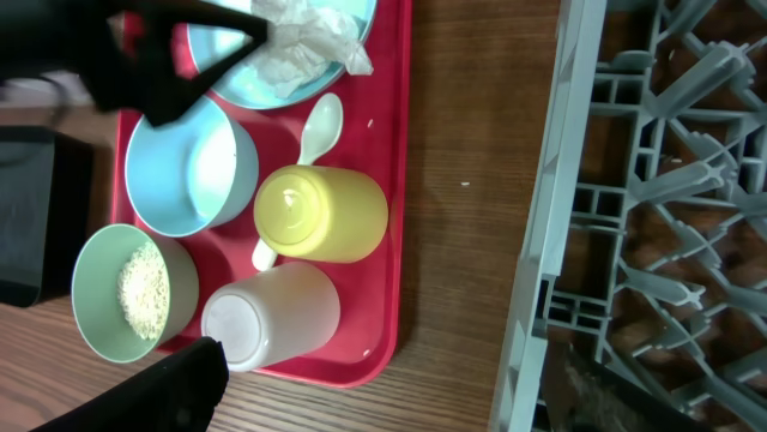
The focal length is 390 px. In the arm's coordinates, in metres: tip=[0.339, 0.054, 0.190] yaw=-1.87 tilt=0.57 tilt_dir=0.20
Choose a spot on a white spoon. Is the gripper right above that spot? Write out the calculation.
White spoon: pixel (320, 133)
Going straight down, the gripper lands at: (461, 279)
Error right in the picture ≈ -0.109 m
Error up in the picture ≈ 0.113 m
Picture right, in the arm's axes = (cos(yaw), sin(yaw)) = (cos(-1.87), sin(-1.87)) = (-0.295, -0.956)
Picture up, in the arm's axes = (-sin(yaw), cos(yaw)) = (0.956, -0.295)
Move = error right × picture right + error up × picture up = -0.109 × (-0.295, -0.956) + 0.113 × (0.956, -0.295) = (0.140, 0.071) m
Target = tip + move = (0.339, 0.054) + (0.140, 0.071) = (0.479, 0.125) m
Distance to move = √(0.140² + 0.071²) = 0.157 m
Lined up (within 0.02 m)? 0.157 ≥ 0.02, so no
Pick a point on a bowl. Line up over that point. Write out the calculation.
Bowl: pixel (110, 336)
Going straight down, the gripper lands at: (461, 279)
Error right in the picture ≈ -0.316 m
Error up in the picture ≈ -0.063 m
Picture right, in the arm's axes = (cos(yaw), sin(yaw)) = (cos(-1.87), sin(-1.87)) = (-0.295, -0.956)
Picture up, in the arm's axes = (-sin(yaw), cos(yaw)) = (0.956, -0.295)
Move = error right × picture right + error up × picture up = -0.316 × (-0.295, -0.956) + (-0.063) × (0.956, -0.295) = (0.033, 0.321) m
Target = tip + move = (0.339, 0.054) + (0.033, 0.321) = (0.372, 0.375) m
Distance to move = √(0.033² + 0.321²) = 0.323 m
Already lined up (within 0.02 m)? 0.323 ≥ 0.02, so no
